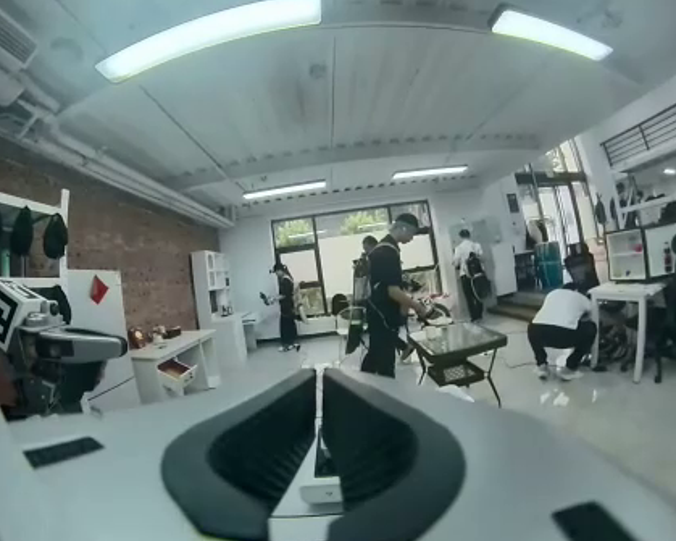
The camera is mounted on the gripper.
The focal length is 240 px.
1. camera to point (x=523, y=228) distance pls
~4.41 m.
2. is point (x=481, y=281) closer than 8.3 m to the camera
(Y/N)
Y.
3. Find the distance between point (x=449, y=222) and the camera.
~4.65 m.
4. please estimate depth for point (x=183, y=150)
~2.31 m.
5. What's the camera's distance to point (x=428, y=338)?
~1.93 m.
